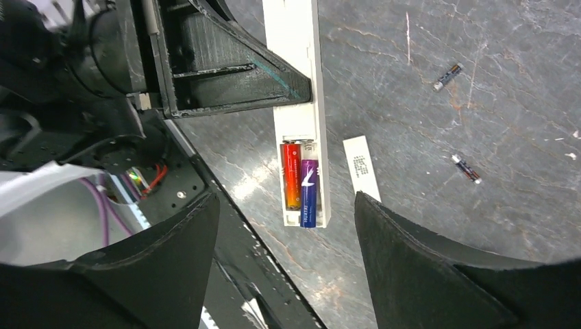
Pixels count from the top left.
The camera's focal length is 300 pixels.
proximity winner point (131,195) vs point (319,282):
point (319,282)
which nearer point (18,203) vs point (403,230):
point (403,230)
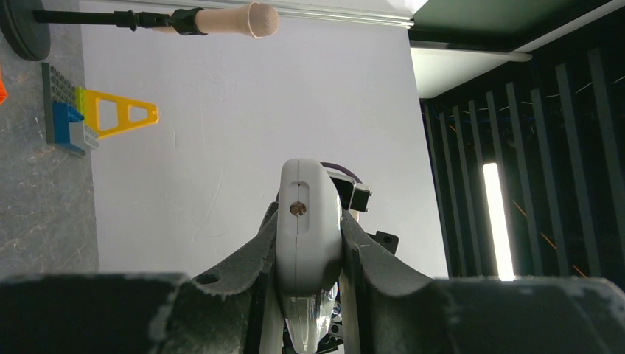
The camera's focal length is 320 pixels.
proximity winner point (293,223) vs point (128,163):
point (293,223)
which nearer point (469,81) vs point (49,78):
point (49,78)
